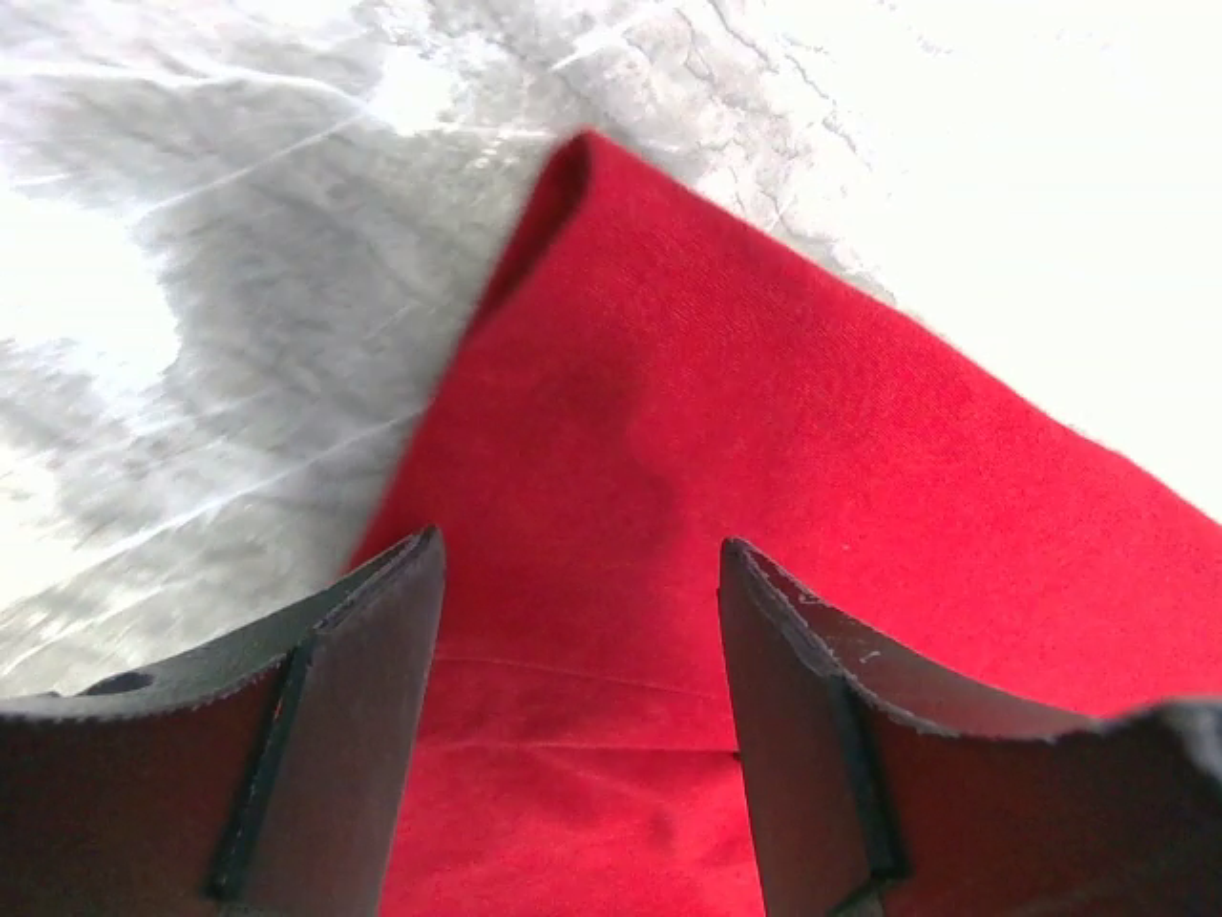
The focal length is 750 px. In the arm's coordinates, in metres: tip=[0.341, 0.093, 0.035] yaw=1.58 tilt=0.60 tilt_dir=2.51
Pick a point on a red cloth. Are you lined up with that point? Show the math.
Red cloth: pixel (663, 386)
Where the gripper would land if it went straight down: (551, 514)
Gap right in the picture: about 0.024 m
Gap up in the picture: about 0.028 m
Picture right, in the arm's axes = (cos(yaw), sin(yaw)) = (cos(1.58), sin(1.58)) = (-0.009, 1.000)
Picture up, in the arm's axes = (-sin(yaw), cos(yaw)) = (-1.000, -0.009)
Move = gap right * picture right + gap up * picture up = 0.024 * (-0.009, 1.000) + 0.028 * (-1.000, -0.009) = (-0.028, 0.024) m
Goal = tip + move = (0.341, 0.093) + (-0.028, 0.024) = (0.313, 0.117) m
Distance to move = sqrt((-0.028)^2 + 0.024^2) = 0.037 m
Lined up (within 0.02 m)? 0.037 >= 0.02, so no
